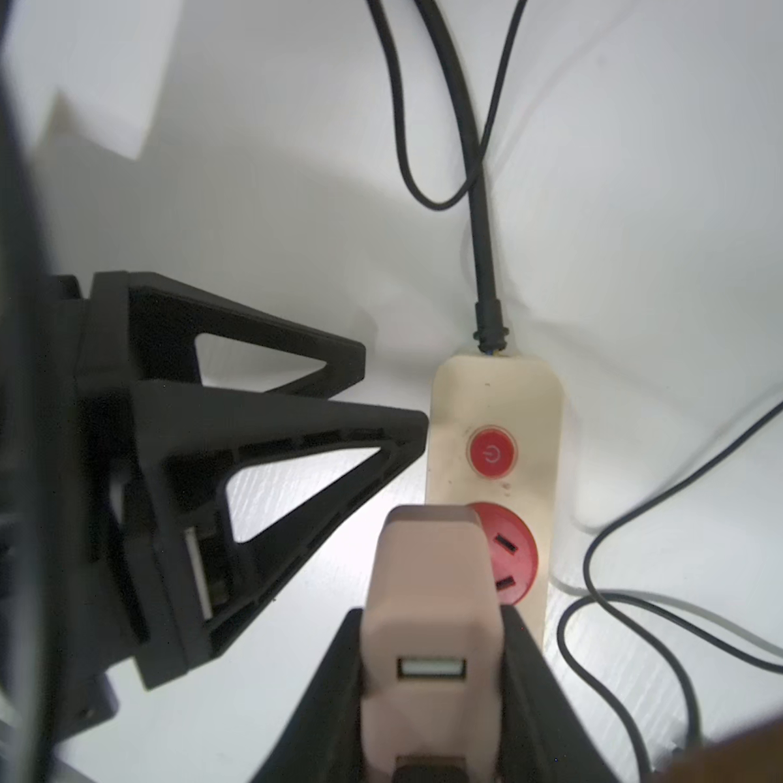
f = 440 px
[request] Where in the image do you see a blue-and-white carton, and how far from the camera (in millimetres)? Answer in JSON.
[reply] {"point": null, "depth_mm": null}
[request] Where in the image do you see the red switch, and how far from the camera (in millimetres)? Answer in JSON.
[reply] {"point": [492, 453], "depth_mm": 158}
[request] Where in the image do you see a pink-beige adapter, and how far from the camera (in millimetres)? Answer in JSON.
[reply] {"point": [427, 563], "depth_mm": 84}
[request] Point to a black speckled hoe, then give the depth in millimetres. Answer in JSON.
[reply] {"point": null, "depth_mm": null}
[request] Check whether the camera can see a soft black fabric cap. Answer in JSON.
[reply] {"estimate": false}
